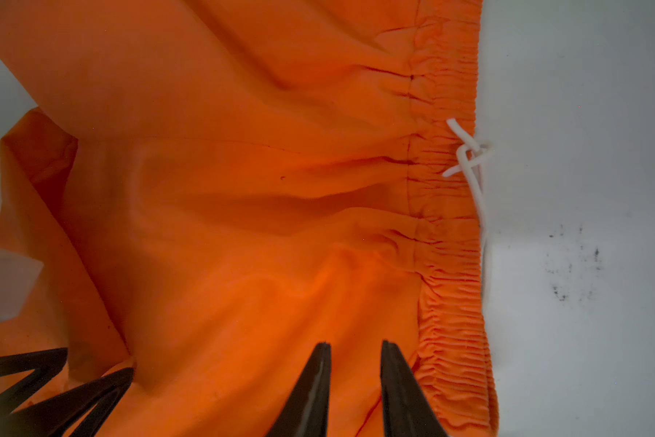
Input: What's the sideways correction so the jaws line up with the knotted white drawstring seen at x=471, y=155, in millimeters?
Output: Right 82mm.
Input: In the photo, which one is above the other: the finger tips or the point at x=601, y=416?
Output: The finger tips.
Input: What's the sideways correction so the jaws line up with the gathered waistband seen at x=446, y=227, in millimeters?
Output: Right 63mm.
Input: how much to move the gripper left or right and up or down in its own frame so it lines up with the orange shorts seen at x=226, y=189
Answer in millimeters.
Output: Left 87mm and up 28mm.
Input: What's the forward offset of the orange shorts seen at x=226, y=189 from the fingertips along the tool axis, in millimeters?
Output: About 97mm.
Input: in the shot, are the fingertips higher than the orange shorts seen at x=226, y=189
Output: No.
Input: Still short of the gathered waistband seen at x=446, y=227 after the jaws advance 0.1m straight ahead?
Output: No.
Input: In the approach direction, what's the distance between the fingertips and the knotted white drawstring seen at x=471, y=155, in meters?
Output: About 0.11m.
